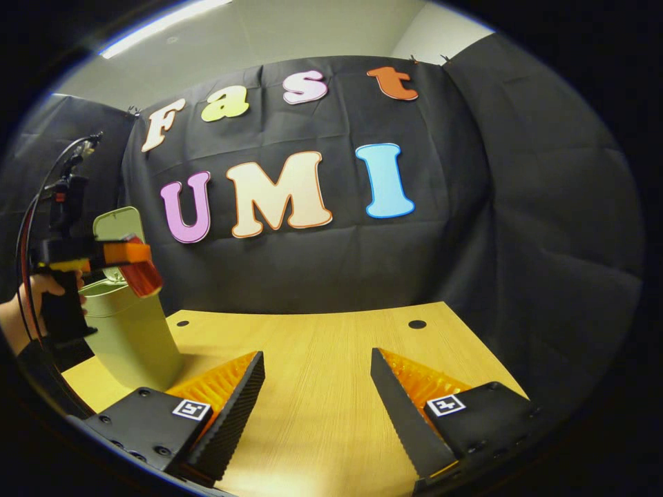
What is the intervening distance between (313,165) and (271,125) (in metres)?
0.273

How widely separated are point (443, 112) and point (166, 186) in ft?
4.138

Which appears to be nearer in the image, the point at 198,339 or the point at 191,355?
the point at 191,355

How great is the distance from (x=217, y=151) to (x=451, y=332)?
109.5 cm

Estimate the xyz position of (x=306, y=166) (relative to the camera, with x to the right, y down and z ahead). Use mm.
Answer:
(-82, -328, 728)

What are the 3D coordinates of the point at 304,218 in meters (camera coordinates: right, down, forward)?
(-0.092, -0.116, 0.742)

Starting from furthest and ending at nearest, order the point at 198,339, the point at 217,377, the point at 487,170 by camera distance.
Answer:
the point at 487,170 > the point at 198,339 > the point at 217,377

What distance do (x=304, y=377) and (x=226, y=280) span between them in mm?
538

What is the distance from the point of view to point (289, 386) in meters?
0.386

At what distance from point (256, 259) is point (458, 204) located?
77.2cm

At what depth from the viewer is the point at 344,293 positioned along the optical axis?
2.483ft

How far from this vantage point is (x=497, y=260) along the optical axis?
70.1 centimetres

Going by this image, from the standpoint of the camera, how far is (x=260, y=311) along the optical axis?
0.787 m

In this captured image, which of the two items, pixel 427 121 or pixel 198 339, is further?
pixel 427 121

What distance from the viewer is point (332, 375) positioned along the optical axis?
0.424 meters

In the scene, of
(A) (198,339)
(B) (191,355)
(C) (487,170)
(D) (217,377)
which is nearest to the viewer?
(D) (217,377)

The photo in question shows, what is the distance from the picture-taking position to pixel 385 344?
1.736ft

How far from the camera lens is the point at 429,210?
0.710m

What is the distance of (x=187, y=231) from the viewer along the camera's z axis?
761mm

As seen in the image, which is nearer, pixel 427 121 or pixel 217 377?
pixel 217 377

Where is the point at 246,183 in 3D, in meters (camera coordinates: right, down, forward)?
(-0.306, -0.275, 0.736)

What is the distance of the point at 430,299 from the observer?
29.38 inches

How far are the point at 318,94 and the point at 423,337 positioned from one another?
42.16 inches
